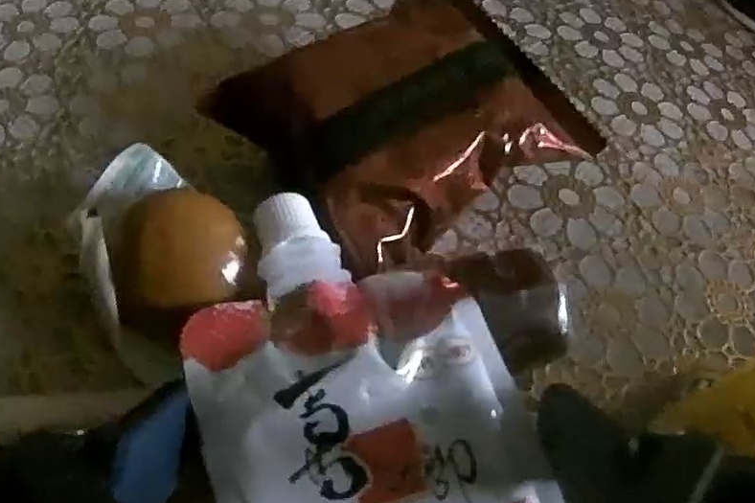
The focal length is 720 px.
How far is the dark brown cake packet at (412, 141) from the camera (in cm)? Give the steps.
Actual size ≈ 6.3 cm
Opposite edges: (346, 30), (456, 215)
Apparent size = √((456 - 346)² + (215 - 30)²) = 215 px
Depth = focal length · actual size / apparent size = 720 · 6.3 / 215 = 21.1 cm
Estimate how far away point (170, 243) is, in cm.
16.5
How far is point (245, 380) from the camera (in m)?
0.142
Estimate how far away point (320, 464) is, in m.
0.133
